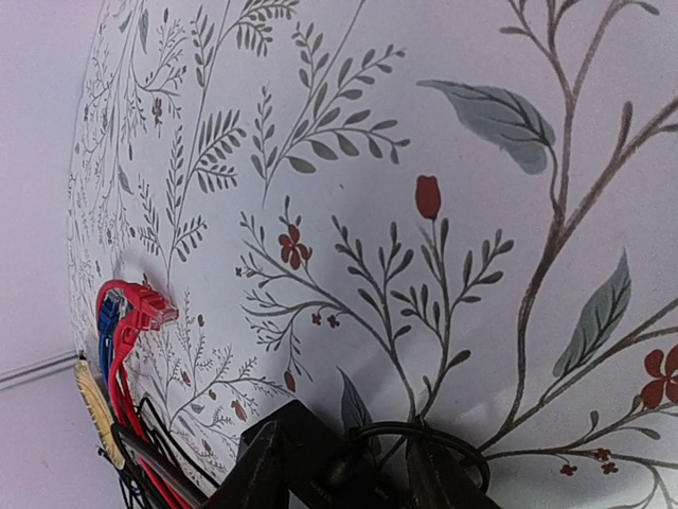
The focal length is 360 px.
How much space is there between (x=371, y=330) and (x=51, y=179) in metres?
0.423

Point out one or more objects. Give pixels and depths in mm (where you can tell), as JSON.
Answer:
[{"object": "black cable", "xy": [446, 435]}, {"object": "bare plug", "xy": [148, 310], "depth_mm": 175}]

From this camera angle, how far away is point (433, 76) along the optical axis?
2.82 inches

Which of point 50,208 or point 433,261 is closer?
point 433,261

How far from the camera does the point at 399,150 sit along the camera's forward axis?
81 millimetres

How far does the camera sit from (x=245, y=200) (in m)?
0.121

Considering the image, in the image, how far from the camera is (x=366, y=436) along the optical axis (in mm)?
100

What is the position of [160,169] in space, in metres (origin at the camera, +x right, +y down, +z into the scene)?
(-0.090, -0.041, 0.161)

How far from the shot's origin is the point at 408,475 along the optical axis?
3.73 inches

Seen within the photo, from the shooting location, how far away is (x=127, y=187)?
0.649 ft

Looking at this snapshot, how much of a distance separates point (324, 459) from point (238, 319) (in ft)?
0.213

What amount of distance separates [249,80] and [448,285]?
0.294 ft

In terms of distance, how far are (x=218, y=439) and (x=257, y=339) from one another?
0.101 metres

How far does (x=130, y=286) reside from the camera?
187 millimetres

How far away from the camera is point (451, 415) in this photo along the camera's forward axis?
0.085 m

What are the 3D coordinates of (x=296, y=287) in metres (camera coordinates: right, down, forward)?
(-0.014, 0.011, 0.113)

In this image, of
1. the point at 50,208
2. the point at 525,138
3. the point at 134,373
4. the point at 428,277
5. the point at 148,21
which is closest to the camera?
the point at 525,138

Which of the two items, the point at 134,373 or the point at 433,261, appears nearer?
the point at 433,261
